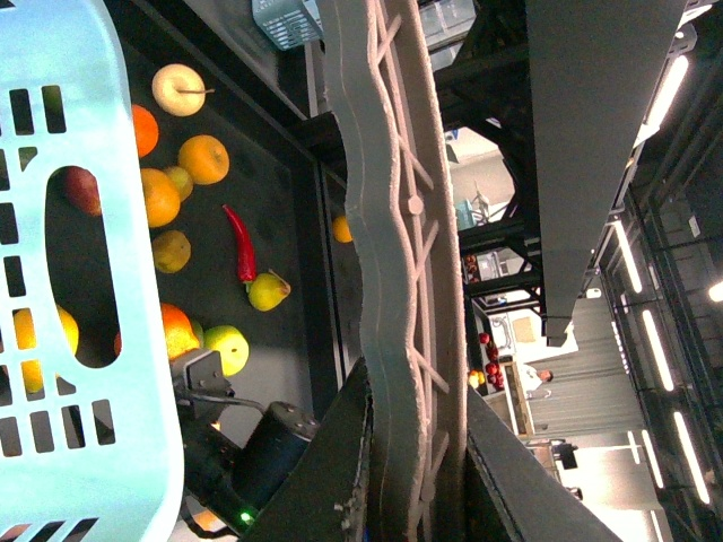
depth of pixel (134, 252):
23.2 centimeters
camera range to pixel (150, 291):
23.8 centimeters
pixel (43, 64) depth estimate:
22.5 centimeters
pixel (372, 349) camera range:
7.1 centimeters
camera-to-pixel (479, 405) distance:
7.7 centimeters
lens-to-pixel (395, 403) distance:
6.9 centimeters
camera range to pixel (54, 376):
24.2 centimeters
